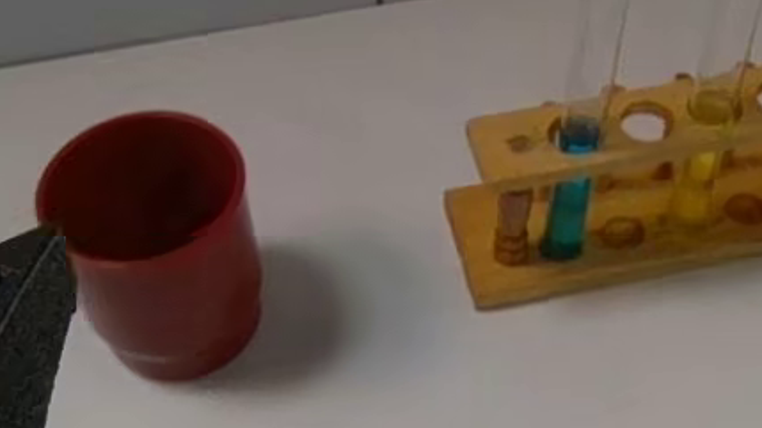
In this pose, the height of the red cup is 8.7 cm.
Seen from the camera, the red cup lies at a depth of 50.3 cm.
